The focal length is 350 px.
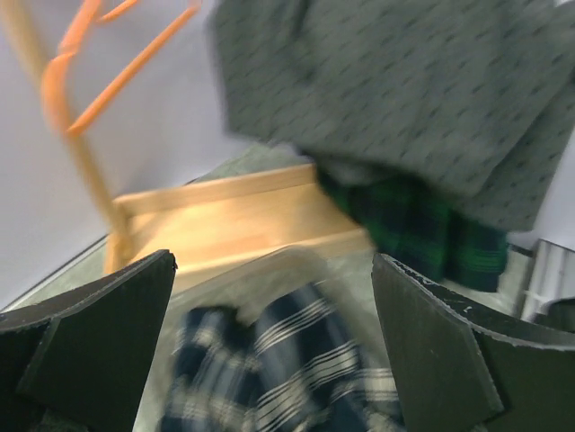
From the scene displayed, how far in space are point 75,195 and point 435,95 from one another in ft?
2.081

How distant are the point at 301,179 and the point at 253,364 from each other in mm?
471

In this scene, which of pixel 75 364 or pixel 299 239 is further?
pixel 299 239

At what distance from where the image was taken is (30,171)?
0.569 meters

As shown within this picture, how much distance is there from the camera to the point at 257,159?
0.917 meters

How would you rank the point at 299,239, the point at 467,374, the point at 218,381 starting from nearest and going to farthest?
the point at 467,374
the point at 218,381
the point at 299,239

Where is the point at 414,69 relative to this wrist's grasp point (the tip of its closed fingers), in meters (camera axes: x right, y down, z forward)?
(0.117, -0.146, 0.153)

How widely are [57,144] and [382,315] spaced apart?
0.642 meters

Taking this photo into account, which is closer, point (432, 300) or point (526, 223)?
point (432, 300)

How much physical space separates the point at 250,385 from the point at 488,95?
40.2cm

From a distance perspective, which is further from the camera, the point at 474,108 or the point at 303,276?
the point at 303,276

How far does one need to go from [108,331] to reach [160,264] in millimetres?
40

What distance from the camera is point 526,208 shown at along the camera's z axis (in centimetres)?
34.9

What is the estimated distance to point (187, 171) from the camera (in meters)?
0.872

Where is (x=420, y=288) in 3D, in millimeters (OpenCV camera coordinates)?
(38, 20, 101)

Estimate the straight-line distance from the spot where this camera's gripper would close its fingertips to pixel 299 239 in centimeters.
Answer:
56.3

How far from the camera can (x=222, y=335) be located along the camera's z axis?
0.460m

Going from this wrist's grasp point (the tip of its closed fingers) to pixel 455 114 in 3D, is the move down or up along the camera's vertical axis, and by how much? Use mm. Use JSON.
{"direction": "up", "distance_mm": 108}

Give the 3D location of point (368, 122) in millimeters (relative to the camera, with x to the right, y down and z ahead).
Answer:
(79, -91, 336)

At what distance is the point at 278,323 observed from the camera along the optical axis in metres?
0.435

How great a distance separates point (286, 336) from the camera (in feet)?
1.404

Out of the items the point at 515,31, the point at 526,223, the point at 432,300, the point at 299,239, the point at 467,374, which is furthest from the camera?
the point at 299,239

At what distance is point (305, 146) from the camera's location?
36.9 centimetres

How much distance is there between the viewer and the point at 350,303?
0.523 metres

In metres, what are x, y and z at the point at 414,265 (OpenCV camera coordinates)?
(0.217, 0.080, 0.593)

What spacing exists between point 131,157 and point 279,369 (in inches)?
21.11

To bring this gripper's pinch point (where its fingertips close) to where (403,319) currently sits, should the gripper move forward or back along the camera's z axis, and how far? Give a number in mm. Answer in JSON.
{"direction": "back", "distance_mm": 41}
